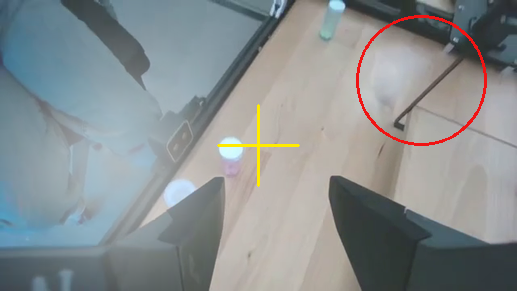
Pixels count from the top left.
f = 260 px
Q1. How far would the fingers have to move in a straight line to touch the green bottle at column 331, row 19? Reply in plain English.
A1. Approximately 0.415 meters.

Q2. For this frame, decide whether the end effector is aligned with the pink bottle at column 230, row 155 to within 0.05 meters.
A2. No

